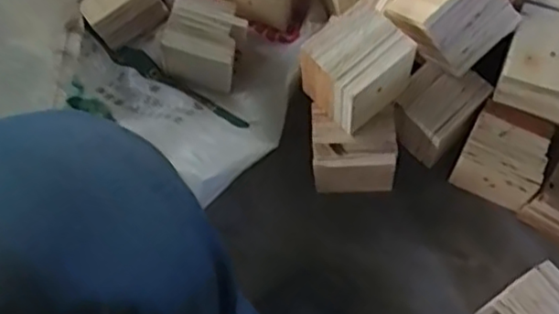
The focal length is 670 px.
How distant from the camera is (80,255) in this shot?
300 millimetres

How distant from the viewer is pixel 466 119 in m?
0.772

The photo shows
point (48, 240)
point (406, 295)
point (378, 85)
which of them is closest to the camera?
point (48, 240)

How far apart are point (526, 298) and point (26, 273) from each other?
54.3 centimetres

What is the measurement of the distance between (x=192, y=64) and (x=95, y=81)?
8.12 inches

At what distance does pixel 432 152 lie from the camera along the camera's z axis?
806 millimetres

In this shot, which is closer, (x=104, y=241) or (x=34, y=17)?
(x=104, y=241)

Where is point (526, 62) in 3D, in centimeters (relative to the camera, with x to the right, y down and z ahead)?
(26.6, -10.2, 71.4)

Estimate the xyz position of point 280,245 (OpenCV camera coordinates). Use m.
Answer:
(0.001, 0.105, 0.798)

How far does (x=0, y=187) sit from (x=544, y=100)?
1.970 feet

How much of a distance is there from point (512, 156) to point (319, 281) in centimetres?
26.4

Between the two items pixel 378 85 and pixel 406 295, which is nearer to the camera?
pixel 378 85

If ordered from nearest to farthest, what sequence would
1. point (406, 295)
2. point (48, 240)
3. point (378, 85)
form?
point (48, 240), point (378, 85), point (406, 295)

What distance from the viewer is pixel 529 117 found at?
770 millimetres

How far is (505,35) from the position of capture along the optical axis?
2.386 feet

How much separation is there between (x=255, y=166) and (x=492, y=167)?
0.276 meters

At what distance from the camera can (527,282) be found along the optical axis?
691 mm

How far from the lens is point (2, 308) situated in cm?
28.6

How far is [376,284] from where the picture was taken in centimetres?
80.4

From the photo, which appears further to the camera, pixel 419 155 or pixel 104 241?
pixel 419 155

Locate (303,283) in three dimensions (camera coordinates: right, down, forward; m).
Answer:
(0.028, 0.147, 0.787)

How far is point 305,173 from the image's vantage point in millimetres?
841
